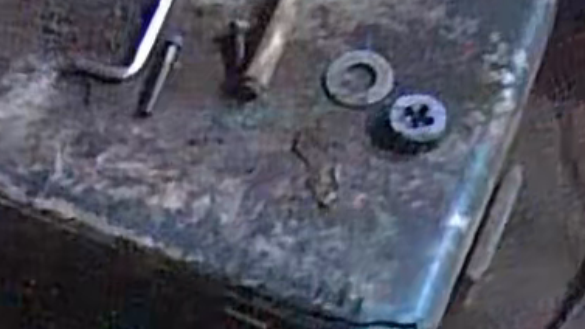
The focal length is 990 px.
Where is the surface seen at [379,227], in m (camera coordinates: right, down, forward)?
(0.051, 0.037, 0.579)

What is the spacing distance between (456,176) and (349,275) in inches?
3.73

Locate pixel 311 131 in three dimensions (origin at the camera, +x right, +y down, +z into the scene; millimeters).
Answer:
(12, -21, 619)

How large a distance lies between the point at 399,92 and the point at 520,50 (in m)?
0.08

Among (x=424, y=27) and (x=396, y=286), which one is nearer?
(x=396, y=286)

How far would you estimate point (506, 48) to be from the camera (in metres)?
0.64

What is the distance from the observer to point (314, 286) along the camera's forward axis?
559 mm

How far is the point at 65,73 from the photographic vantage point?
64.4 centimetres

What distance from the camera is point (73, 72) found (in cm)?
64.5

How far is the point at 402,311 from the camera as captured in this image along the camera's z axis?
55.0cm

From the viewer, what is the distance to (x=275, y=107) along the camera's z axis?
62.6 cm

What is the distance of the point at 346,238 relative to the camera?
1.885 ft

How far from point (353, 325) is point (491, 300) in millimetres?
387

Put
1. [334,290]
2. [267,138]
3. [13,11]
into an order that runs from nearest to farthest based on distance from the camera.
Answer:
[334,290], [267,138], [13,11]

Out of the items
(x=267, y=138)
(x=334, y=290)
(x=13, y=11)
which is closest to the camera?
(x=334, y=290)

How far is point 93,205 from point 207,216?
0.07 meters

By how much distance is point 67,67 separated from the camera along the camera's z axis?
0.65 meters

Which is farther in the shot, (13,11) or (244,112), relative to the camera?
(13,11)

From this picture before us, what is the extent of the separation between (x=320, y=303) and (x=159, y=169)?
0.13 m

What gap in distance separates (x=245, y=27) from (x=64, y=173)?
15.1 cm

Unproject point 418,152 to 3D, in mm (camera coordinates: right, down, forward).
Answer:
(77, -7, 603)

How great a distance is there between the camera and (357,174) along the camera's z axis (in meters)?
0.60

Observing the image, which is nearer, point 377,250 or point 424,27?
point 377,250
